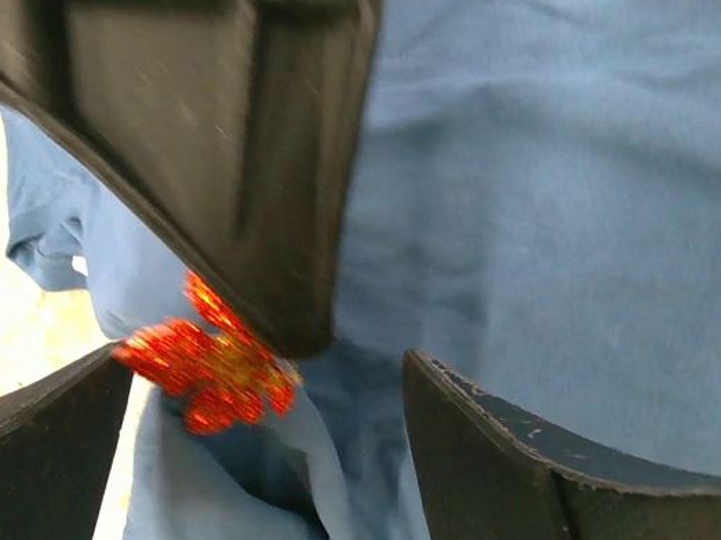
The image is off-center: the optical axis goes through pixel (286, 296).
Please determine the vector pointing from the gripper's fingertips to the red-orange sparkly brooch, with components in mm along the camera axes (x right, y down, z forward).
[-9, 1, -14]
